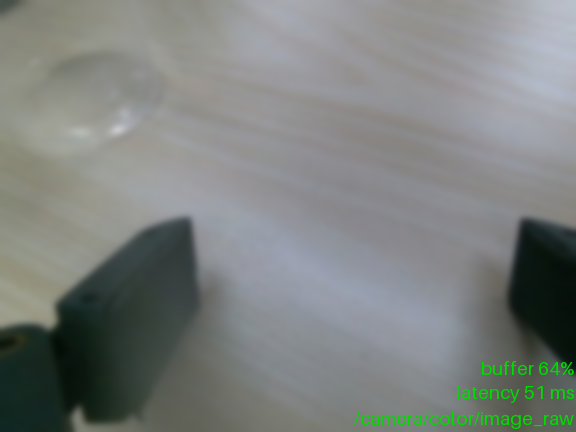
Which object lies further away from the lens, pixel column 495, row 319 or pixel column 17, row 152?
Pixel column 17, row 152
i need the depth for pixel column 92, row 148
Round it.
15 centimetres
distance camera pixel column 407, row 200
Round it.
13 centimetres
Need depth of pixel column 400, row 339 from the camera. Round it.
11 centimetres
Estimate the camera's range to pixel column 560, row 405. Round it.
10 centimetres
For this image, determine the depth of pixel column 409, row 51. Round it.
16 centimetres
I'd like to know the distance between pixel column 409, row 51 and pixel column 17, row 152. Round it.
16 centimetres
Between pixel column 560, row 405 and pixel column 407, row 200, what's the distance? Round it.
7 centimetres
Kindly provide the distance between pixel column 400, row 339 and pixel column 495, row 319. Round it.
3 centimetres
